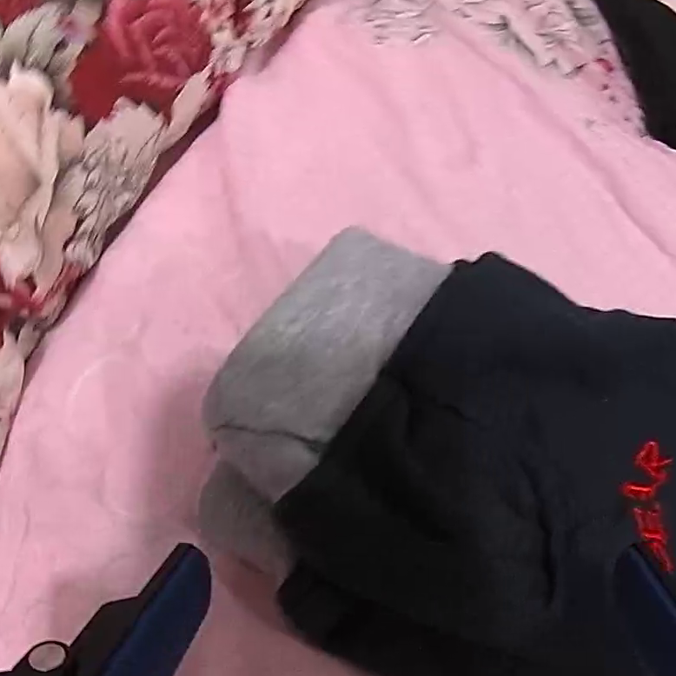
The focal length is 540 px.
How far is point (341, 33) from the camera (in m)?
0.27
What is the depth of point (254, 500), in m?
0.14
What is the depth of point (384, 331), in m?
0.14
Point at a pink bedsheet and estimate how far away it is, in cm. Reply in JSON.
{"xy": [409, 135], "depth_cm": 24.3}
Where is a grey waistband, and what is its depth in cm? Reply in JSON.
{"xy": [314, 352], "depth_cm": 13.4}
